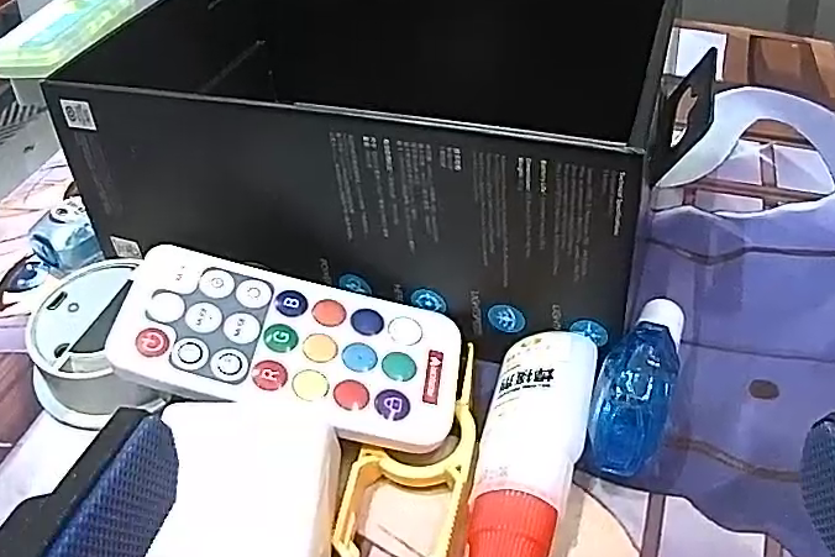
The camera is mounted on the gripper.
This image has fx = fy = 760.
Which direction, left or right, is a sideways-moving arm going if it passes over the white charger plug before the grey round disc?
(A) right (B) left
(B)
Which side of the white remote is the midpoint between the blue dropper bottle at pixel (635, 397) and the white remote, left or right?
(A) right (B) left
(A)
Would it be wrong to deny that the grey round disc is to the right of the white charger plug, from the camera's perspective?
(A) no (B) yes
(A)
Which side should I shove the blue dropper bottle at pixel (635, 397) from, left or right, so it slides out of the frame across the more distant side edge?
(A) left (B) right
(B)
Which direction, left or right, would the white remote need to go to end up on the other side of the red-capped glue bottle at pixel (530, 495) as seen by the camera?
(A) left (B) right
(B)
